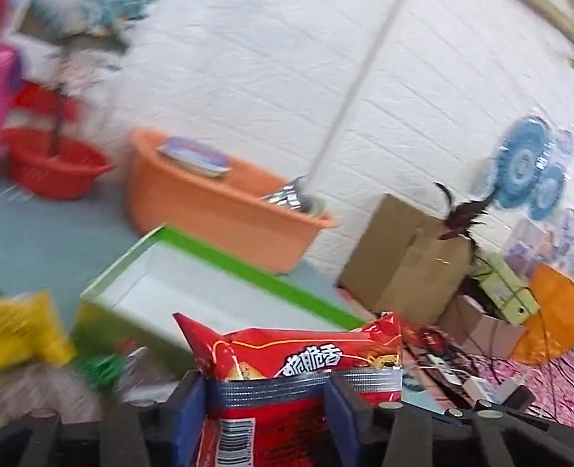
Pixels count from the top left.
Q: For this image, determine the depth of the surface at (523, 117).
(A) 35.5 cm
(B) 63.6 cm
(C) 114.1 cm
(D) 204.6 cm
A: C
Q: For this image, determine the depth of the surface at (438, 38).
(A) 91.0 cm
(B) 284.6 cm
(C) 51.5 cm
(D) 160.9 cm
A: A
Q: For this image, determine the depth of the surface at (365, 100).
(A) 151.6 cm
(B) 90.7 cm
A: B
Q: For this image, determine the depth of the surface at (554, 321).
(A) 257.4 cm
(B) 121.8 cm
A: B
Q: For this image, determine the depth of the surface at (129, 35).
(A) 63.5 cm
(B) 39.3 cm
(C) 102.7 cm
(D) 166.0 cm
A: A
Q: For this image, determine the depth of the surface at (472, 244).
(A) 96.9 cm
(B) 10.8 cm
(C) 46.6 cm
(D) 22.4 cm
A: A
